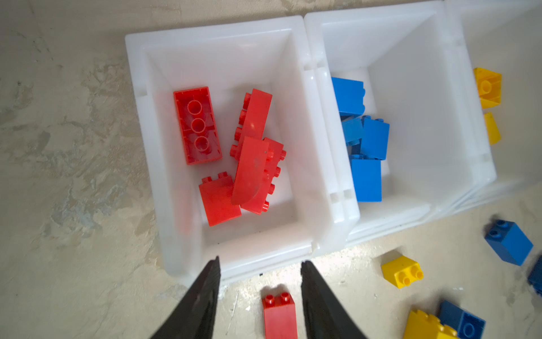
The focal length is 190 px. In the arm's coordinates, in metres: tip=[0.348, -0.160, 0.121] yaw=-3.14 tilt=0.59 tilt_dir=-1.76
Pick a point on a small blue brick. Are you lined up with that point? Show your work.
Small blue brick: pixel (467, 324)
Where the gripper would land: (248, 229)
Gap right in the image ~ 0.237 m
Gap up in the image ~ -0.097 m
Image right, in the arm's axes = (cos(yaw), sin(yaw)) = (cos(-3.14), sin(-3.14)) = (-1.000, -0.002)
Image up, in the arm's axes = (-sin(yaw), cos(yaw)) = (0.002, -1.000)
Move = gap right * image right + gap up * image up = 0.237 * (-1.000, -0.002) + (-0.097) * (0.002, -1.000) = (-0.237, 0.097) m
Goal = tip + move = (0.348, -0.160) + (-0.237, 0.097) = (0.111, -0.063) m
Distance to move = sqrt((-0.237)**2 + 0.097**2) = 0.256 m
Lined up (within 0.02 m)? 0.256 >= 0.02, so no
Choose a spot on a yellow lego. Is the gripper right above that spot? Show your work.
Yellow lego: pixel (401, 271)
Where the gripper would land: (248, 229)
Gap right in the image ~ 0.162 m
Gap up in the image ~ -0.043 m
Image right, in the arm's axes = (cos(yaw), sin(yaw)) = (cos(-3.14), sin(-3.14)) = (-1.000, -0.002)
Image up, in the arm's axes = (-sin(yaw), cos(yaw)) = (0.002, -1.000)
Move = gap right * image right + gap up * image up = 0.162 * (-1.000, -0.002) + (-0.043) * (0.002, -1.000) = (-0.162, 0.043) m
Goal = tip + move = (0.348, -0.160) + (-0.162, 0.043) = (0.186, -0.117) m
Distance to move = sqrt((-0.162)**2 + 0.043**2) = 0.168 m
Lined up (within 0.02 m)? 0.168 >= 0.02, so no
